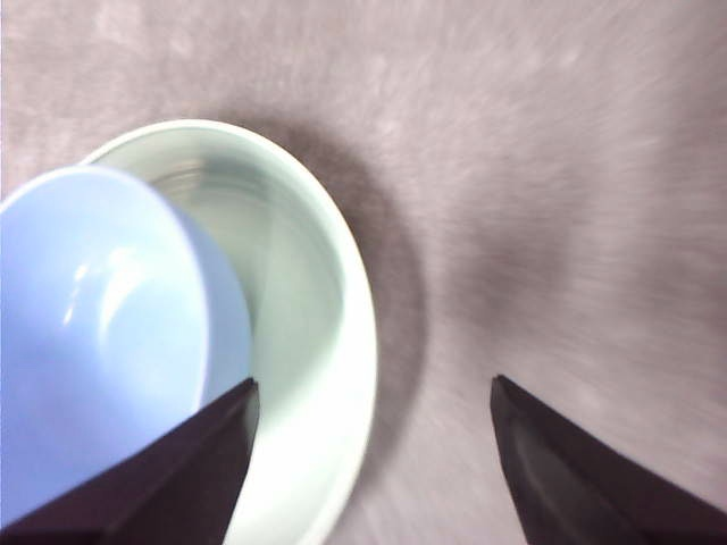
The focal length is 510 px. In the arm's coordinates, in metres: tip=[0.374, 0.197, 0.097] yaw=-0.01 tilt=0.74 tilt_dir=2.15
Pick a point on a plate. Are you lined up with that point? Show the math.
Plate: at (324, 329)
Where the gripper would land if it went straight down: (461, 393)
Error right in the image ≈ -0.051 m
Error up in the image ≈ 0.023 m
Image right, in the arm's axes = (cos(yaw), sin(yaw)) = (cos(-0.01), sin(-0.01)) = (1.000, -0.010)
Image up, in the arm's axes = (-sin(yaw), cos(yaw)) = (0.010, 1.000)
Move = error right · image right + error up · image up = -0.051 · (1.000, -0.010) + 0.023 · (0.010, 1.000) = (-0.051, 0.024) m
New position = tip + move = (0.374, 0.197) + (-0.051, 0.024) = (0.323, 0.221) m
Length of the move = √((-0.051)² + 0.024²) = 0.056 m
Lined up (within 0.02 m)? 0.056 ≥ 0.02, so no
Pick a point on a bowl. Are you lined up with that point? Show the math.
Bowl: at (103, 342)
Where the gripper would land if it went straight down: (461, 393)
Error right in the image ≈ -0.157 m
Error up in the image ≈ 0.020 m
Image right, in the arm's axes = (cos(yaw), sin(yaw)) = (cos(-0.01), sin(-0.01)) = (1.000, -0.010)
Image up, in the arm's axes = (-sin(yaw), cos(yaw)) = (0.010, 1.000)
Move = error right · image right + error up · image up = -0.157 · (1.000, -0.010) + 0.020 · (0.010, 1.000) = (-0.157, 0.022) m
New position = tip + move = (0.374, 0.197) + (-0.157, 0.022) = (0.217, 0.219) m
Length of the move = √((-0.157)² + 0.022²) = 0.159 m
Lined up (within 0.02 m)? 0.159 ≥ 0.02, so no
